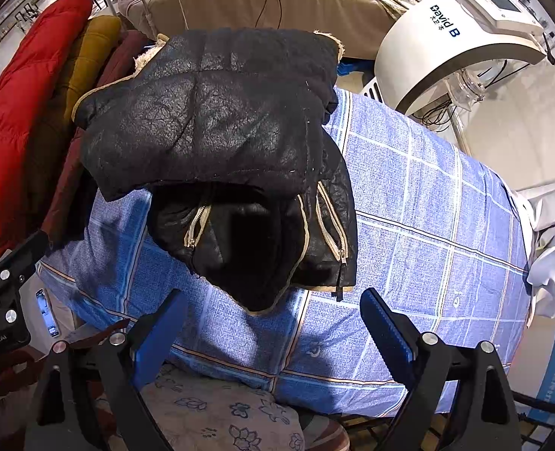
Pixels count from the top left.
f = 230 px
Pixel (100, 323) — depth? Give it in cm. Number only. 33.7
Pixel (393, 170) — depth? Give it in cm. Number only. 41.9
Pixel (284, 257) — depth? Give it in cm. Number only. 33.4
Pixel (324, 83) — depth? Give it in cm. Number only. 19.0
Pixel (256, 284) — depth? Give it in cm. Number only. 34.1
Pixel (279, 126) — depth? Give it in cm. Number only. 13.9
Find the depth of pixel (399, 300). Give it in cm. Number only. 39.1
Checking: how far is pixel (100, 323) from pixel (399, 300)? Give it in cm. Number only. 60.4
